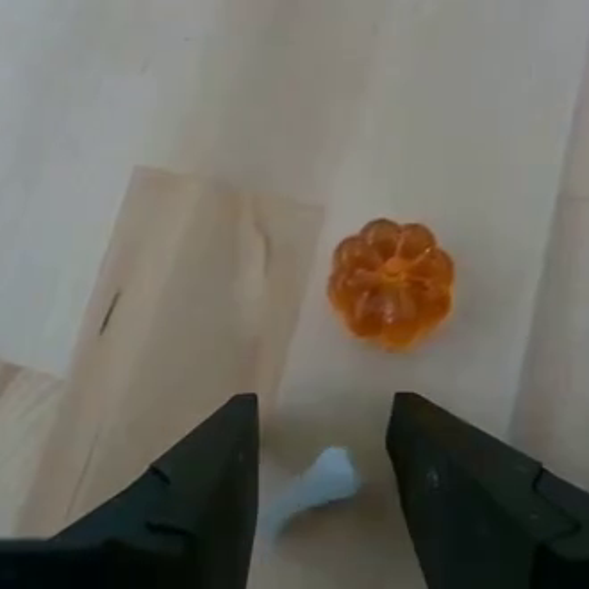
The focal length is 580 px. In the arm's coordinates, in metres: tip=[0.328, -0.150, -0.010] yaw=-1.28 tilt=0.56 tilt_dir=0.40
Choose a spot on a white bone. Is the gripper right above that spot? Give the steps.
White bone: pixel (313, 493)
Going straight down, the gripper lands at: (329, 420)
Offset right in the picture ≈ -0.004 m
Offset up in the picture ≈ -0.013 m
Picture right, in the arm's axes = (cos(yaw), sin(yaw)) = (cos(-1.28), sin(-1.28)) = (0.287, -0.958)
Picture up, in the arm's axes = (-sin(yaw), cos(yaw)) = (0.958, 0.287)
Move = offset right × picture right + offset up × picture up = -0.004 × (0.287, -0.958) + (-0.013) × (0.958, 0.287) = (-0.014, 0.000) m
Goal = tip + move = (0.328, -0.150) + (-0.014, 0.000) = (0.314, -0.150) m
Distance to move = √((-0.014)² + 0.000²) = 0.014 m
Lined up (within 0.02 m)? 0.014 < 0.02, so yes
